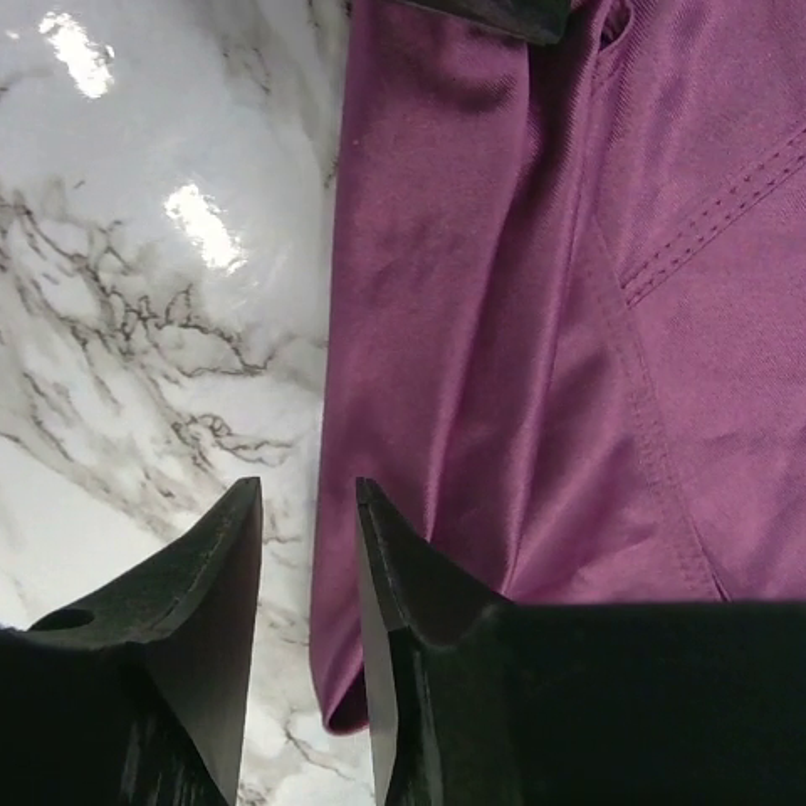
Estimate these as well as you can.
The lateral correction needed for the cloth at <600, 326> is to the right.
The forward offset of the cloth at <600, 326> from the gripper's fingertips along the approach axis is 4.1 cm.
